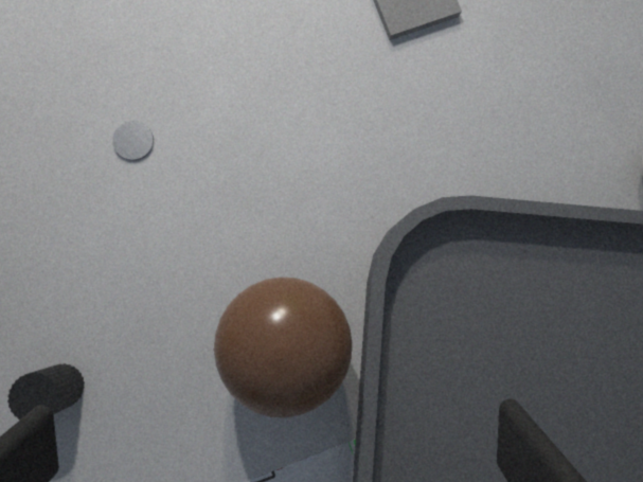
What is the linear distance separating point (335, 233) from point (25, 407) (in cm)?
18.1

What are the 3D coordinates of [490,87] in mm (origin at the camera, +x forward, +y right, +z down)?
(287, 103, -94)

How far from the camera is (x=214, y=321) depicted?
0.869ft

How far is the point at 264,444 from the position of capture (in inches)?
10.19

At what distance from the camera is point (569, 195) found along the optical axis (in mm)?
281

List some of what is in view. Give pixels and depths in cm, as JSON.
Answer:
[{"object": "tile", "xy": [414, 10], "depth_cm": 28.3}, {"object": "cap", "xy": [46, 390], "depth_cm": 23.0}, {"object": "ball", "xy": [283, 346], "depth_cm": 19.9}, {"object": "coin", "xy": [132, 140], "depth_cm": 27.2}, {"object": "tray", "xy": [516, 335], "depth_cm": 26.8}]

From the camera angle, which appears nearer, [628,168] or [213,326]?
[213,326]

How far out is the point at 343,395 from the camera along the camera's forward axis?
26.3 cm

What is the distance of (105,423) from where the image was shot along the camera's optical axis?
0.257 meters

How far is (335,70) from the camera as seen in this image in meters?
0.284

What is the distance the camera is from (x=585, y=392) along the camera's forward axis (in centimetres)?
26.6

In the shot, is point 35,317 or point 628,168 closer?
point 35,317

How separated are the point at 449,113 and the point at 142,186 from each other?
0.187m

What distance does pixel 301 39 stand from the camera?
285 mm

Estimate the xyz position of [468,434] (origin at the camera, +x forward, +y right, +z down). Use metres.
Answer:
(0.261, 0.082, 0.108)

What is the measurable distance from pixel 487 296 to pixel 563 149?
0.102 m

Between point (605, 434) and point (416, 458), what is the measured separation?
108 mm
